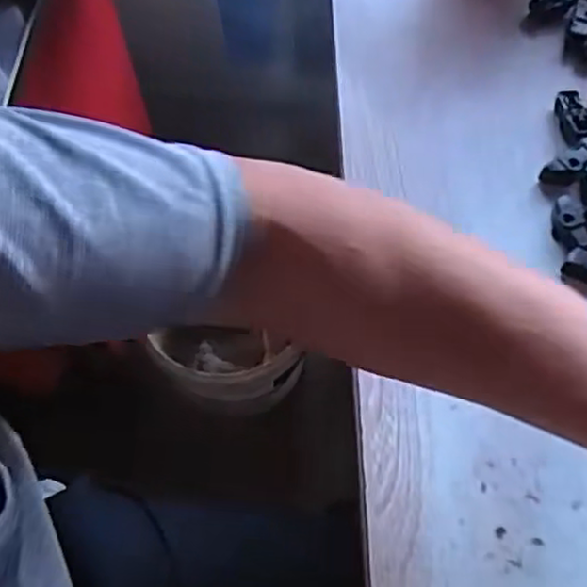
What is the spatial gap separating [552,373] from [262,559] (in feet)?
1.29

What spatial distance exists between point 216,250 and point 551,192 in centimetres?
30.5

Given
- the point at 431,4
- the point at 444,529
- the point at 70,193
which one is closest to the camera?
the point at 70,193

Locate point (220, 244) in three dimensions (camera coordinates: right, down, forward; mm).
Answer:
(-30, -21, 289)

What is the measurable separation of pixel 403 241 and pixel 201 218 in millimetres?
89

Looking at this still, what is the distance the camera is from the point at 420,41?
59.1cm

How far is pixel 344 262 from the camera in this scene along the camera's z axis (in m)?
0.30

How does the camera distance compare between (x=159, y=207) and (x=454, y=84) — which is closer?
(x=159, y=207)

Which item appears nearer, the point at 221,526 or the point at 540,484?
the point at 540,484

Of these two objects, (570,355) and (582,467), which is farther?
(582,467)

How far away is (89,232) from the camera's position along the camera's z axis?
10.21 inches

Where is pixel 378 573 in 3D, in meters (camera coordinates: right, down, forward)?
(0.048, 0.155, 0.387)

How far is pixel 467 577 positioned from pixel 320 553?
24.6cm

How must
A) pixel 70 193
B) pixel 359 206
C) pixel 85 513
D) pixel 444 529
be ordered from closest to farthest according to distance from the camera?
pixel 70 193, pixel 359 206, pixel 444 529, pixel 85 513

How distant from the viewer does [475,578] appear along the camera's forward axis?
38.2 centimetres

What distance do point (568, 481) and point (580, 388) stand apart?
0.14 meters

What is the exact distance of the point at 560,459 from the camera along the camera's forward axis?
407mm

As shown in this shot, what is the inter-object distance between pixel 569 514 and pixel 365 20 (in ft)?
1.41

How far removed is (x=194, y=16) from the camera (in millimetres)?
1113

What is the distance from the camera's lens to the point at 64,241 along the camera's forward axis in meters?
0.26

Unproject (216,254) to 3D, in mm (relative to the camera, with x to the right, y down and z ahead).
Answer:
(-32, -17, 289)

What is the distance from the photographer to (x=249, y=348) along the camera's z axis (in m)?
1.14

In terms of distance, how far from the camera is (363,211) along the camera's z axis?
1.001ft
